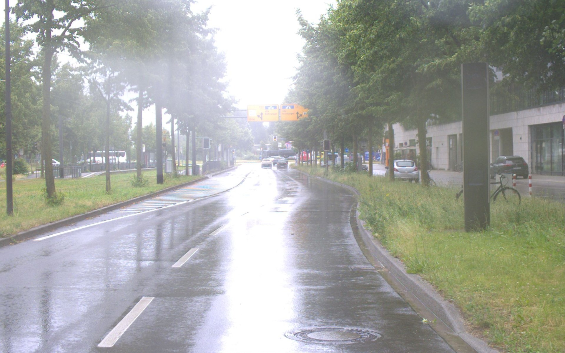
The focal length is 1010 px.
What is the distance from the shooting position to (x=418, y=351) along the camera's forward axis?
7.92m

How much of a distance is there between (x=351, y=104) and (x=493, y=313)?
199 ft

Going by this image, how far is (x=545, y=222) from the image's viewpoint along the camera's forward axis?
54.7 feet

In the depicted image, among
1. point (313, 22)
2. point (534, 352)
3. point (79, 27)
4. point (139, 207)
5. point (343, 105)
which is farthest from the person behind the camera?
point (343, 105)

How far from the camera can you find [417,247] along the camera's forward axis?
14386 millimetres

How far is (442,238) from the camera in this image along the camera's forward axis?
16125 mm

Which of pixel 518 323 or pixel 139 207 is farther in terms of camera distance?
pixel 139 207

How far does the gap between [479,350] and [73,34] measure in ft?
68.4

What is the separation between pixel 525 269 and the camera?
11.6m

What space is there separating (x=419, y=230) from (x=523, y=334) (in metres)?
8.78

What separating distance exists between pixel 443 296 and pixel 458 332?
1580 millimetres

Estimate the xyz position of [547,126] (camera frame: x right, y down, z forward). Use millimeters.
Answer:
(18819, -3220, 71127)

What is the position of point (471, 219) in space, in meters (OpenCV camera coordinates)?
(3.65, 0.88, 19.25)

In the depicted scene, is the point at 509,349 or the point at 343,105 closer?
the point at 509,349

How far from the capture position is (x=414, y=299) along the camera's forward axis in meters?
12.5

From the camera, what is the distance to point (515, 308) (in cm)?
914

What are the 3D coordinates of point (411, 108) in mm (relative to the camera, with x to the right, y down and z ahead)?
(5220, -2559, 40134)

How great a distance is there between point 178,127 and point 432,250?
61748 mm

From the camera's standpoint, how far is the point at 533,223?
17.0 metres

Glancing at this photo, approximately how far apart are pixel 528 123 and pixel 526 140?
1.23 metres

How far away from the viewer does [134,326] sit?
896 cm

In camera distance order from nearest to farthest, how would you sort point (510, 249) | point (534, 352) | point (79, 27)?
point (534, 352)
point (510, 249)
point (79, 27)

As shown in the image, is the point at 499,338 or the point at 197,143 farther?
the point at 197,143
